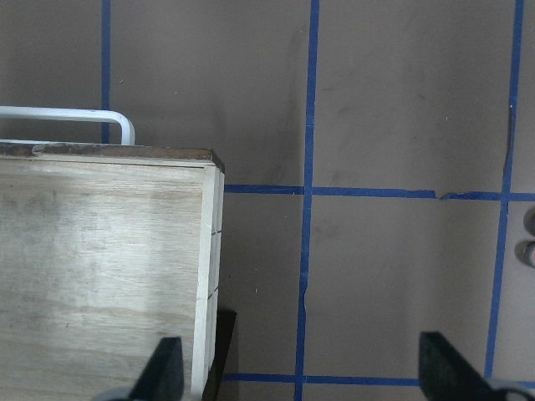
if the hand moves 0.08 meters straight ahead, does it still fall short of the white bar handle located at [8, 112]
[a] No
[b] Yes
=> b
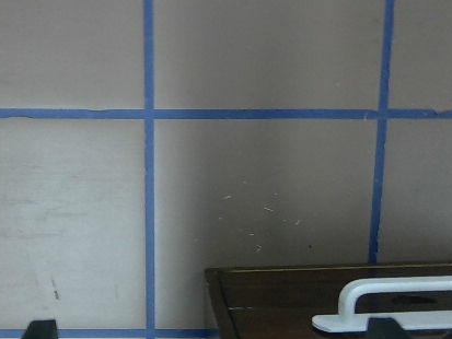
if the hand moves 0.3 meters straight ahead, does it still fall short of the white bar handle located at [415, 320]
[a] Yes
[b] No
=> b
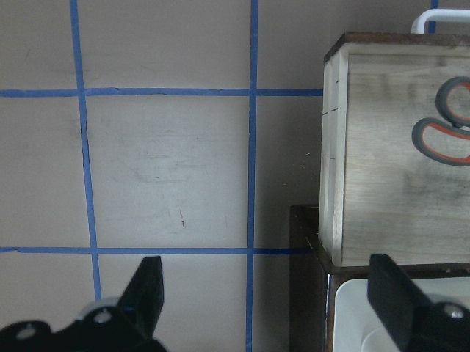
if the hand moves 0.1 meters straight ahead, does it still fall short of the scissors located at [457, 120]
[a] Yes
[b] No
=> a
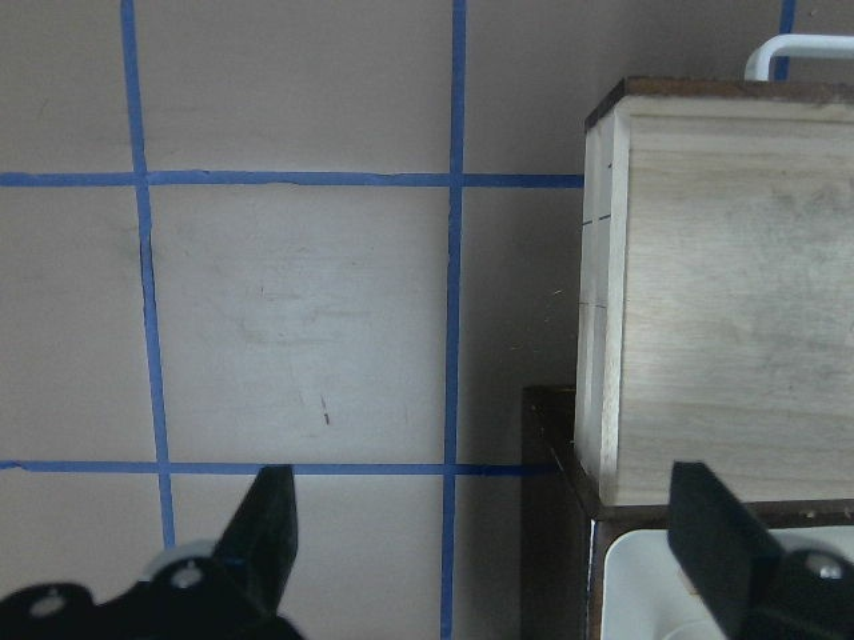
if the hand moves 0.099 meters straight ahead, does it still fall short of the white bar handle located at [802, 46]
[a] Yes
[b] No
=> a
